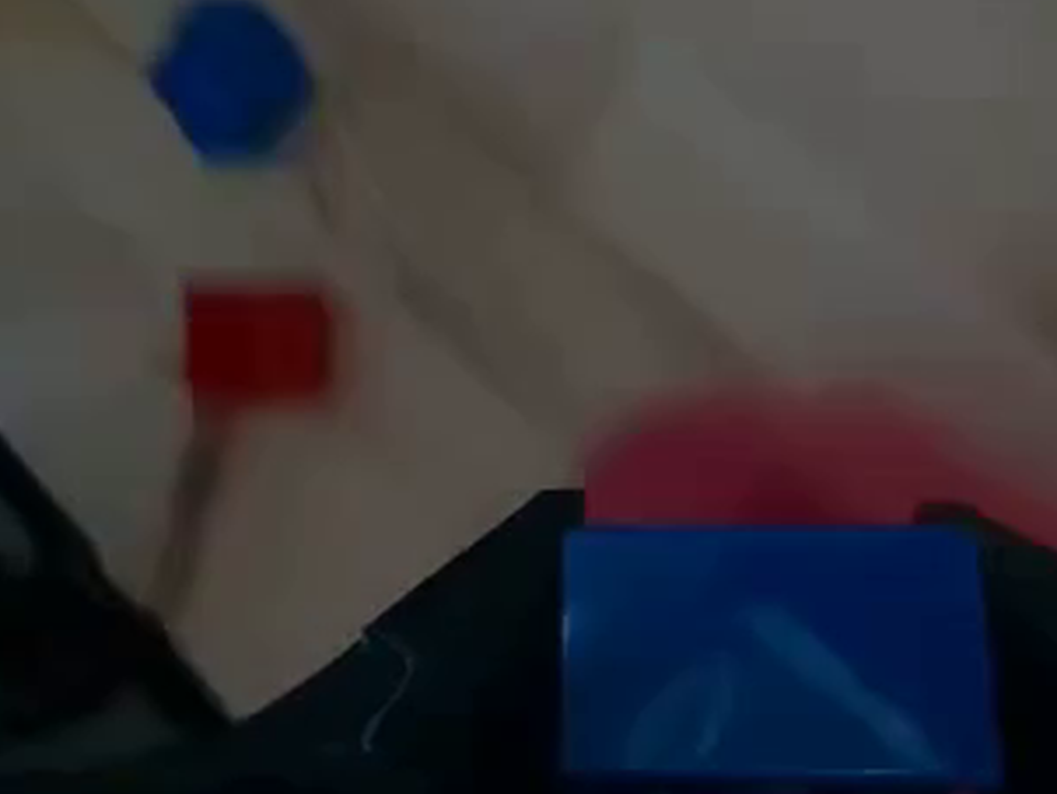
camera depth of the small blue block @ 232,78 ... 28.7 cm
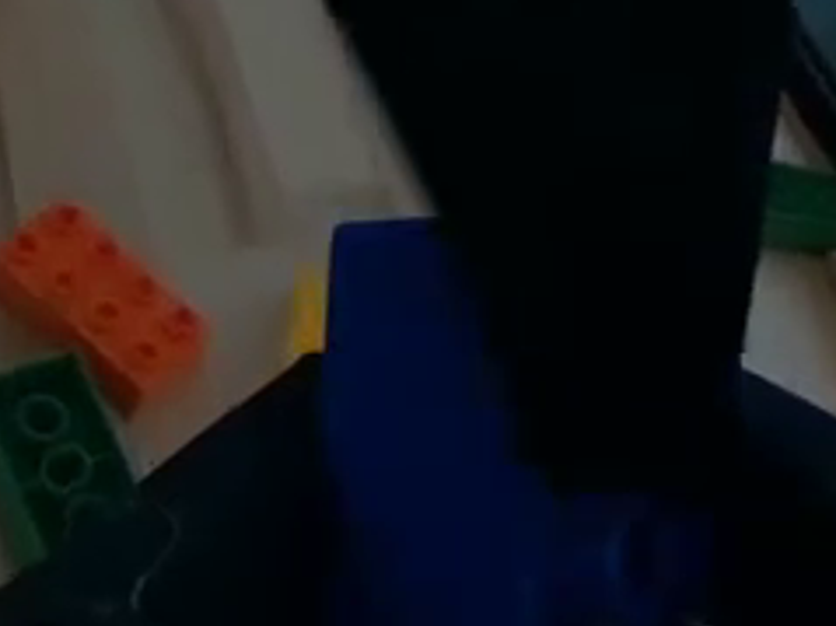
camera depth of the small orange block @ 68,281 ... 33.4 cm
